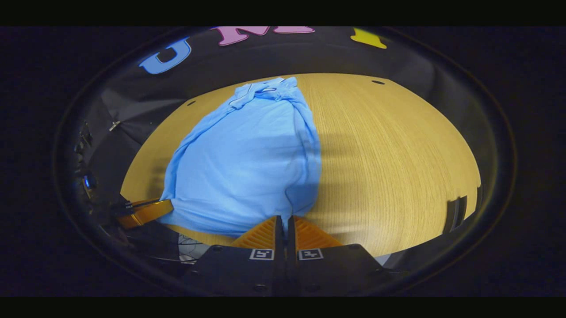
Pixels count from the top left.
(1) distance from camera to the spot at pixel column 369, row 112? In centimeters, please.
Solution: About 27.5 cm.
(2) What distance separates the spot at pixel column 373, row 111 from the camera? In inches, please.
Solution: About 10.9 in.
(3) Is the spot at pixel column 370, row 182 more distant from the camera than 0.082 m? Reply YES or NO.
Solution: YES.
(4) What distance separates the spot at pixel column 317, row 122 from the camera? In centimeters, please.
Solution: About 27.6 cm.
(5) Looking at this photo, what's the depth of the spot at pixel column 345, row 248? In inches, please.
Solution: About 2.7 in.
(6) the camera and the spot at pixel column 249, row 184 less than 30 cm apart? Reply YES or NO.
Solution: YES.
